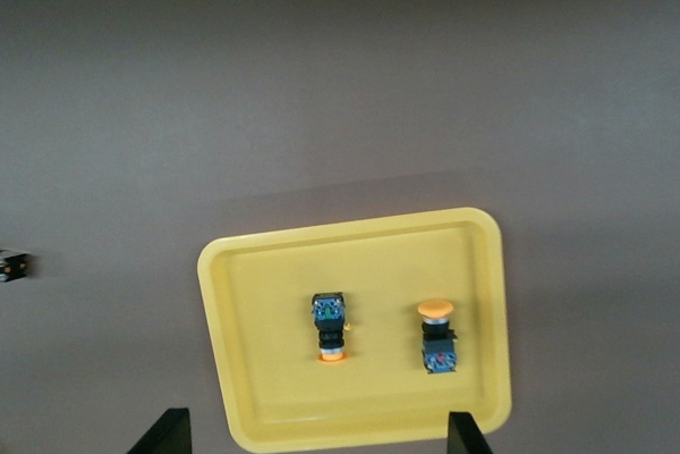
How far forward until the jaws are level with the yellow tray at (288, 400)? ~368 mm.
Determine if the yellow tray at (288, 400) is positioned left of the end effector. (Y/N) Y.
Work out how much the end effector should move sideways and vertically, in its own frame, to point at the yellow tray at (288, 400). Left 66 mm and down 155 mm.
